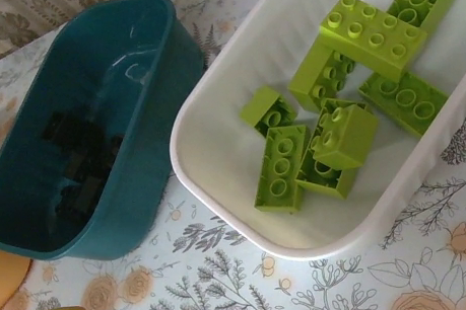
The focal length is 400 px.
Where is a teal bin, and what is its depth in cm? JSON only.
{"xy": [118, 73], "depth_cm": 43.5}
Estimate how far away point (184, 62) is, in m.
0.343
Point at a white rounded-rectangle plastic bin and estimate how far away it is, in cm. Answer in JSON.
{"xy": [217, 150], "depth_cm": 30.0}
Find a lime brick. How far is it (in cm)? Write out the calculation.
Location: (367, 33)
Edges: (327, 15), (413, 58)
Size in pixels = sqrt((413 - 327)^2 + (58 - 15)^2) = 96 px
Actual size: about 6.4 cm
Depth = focal length * actual size / size in pixels = 400 * 6.4 / 96 = 26.7 cm
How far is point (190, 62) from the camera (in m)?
0.352
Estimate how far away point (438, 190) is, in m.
0.247
